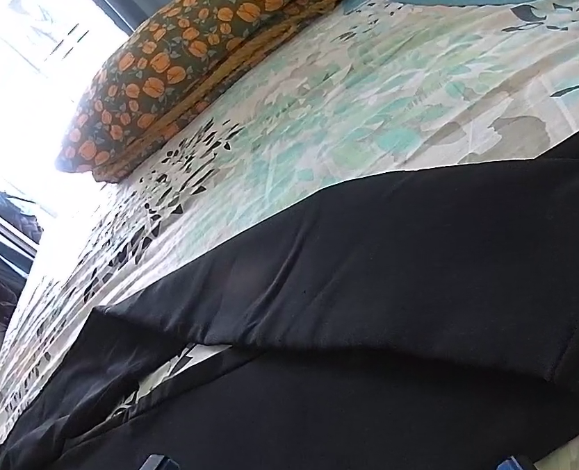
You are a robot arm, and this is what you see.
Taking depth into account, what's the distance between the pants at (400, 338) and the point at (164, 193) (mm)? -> roughly 689 mm
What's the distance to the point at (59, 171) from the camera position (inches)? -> roughly 39.9 in
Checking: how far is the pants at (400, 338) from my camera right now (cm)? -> roughly 18.1 cm
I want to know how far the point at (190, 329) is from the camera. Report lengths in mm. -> roughly 339 mm
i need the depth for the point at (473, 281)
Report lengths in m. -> roughly 0.180 m
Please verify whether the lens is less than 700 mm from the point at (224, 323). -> yes
